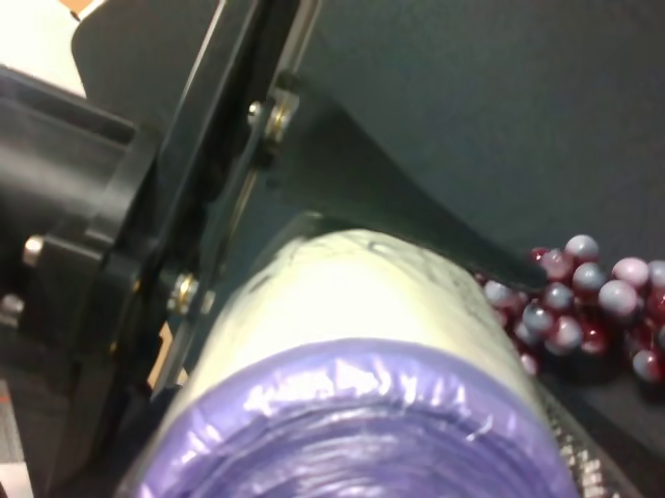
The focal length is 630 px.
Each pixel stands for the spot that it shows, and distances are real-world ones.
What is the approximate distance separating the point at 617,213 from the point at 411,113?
0.160 metres

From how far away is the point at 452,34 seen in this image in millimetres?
476

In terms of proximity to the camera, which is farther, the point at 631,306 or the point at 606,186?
the point at 606,186

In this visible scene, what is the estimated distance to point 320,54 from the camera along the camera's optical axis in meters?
0.518

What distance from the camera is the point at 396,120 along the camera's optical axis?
475mm

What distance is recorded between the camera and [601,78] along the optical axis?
426 mm

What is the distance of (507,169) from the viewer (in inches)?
17.06

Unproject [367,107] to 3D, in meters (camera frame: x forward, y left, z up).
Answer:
(0.488, -0.025, 0.110)

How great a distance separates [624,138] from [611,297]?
0.430 ft

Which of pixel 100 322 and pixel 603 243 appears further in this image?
pixel 603 243

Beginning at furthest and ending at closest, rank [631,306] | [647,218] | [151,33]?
[151,33] > [647,218] > [631,306]

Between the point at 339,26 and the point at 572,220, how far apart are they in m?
0.246

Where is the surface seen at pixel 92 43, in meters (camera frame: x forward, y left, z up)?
(0.642, 0.242, 0.208)

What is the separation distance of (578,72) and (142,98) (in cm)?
38.0

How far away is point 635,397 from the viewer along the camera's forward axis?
0.367 meters

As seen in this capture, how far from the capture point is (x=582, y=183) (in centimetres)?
41.3

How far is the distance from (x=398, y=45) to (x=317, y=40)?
71 millimetres

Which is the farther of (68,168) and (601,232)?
(601,232)

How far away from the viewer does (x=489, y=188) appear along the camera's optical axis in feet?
1.424

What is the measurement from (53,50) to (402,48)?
388 mm

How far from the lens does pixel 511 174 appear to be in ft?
1.415

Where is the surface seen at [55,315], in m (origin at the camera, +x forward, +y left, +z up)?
(0.125, 0.054, -0.013)

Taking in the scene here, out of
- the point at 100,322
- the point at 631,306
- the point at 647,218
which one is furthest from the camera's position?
the point at 647,218
